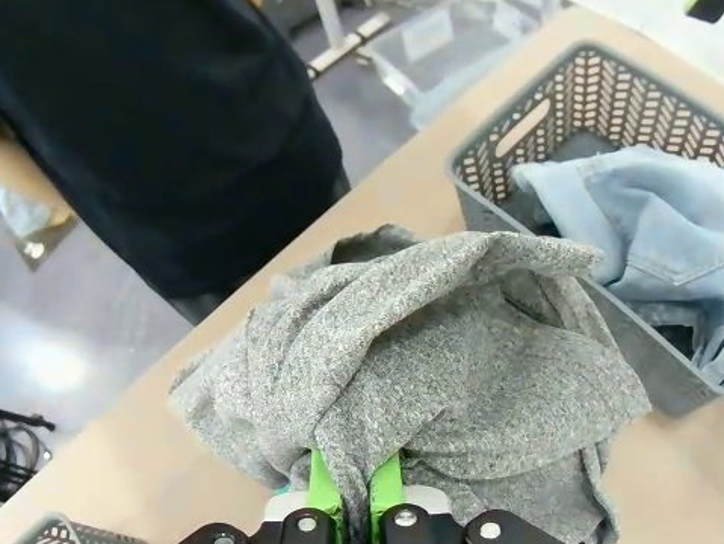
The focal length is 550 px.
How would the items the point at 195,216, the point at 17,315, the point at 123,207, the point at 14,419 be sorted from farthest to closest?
the point at 17,315, the point at 14,419, the point at 195,216, the point at 123,207

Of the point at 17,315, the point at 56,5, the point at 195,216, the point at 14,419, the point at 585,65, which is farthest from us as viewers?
the point at 17,315

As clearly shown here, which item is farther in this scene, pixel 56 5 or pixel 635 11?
pixel 635 11

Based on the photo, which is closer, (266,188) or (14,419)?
(266,188)

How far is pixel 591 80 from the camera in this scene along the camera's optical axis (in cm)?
50.5

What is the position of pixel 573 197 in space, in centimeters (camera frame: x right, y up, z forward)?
(16.6, 5.9, 40.7)

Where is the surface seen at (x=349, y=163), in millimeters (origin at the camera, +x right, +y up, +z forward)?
(-37, 346, 1733)

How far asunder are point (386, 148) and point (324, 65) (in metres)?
0.475

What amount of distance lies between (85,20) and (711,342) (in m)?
0.569

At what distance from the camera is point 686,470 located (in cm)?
39.7

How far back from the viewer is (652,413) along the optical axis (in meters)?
0.428

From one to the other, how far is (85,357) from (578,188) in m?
1.687

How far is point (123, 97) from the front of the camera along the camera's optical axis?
1.502 ft

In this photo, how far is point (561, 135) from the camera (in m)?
0.555

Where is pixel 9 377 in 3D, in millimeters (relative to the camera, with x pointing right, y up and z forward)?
(-1289, -386, 1702)

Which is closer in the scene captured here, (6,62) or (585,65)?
(6,62)

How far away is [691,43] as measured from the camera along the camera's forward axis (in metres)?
1.476

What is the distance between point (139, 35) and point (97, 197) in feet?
0.621

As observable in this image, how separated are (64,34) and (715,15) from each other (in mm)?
468

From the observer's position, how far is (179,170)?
0.551 metres

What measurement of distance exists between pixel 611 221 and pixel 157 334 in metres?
1.486

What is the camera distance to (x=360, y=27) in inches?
79.50

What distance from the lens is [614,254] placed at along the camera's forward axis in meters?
0.404
